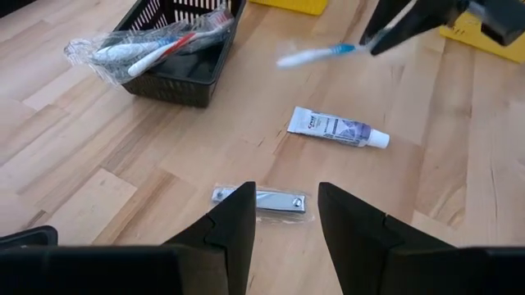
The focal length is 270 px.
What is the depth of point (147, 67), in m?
0.227
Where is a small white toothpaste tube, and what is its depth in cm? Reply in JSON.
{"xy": [312, 123], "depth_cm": 27.7}
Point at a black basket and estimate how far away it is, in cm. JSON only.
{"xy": [186, 89], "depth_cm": 24.9}
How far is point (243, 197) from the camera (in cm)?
9.0
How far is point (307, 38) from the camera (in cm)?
36.8
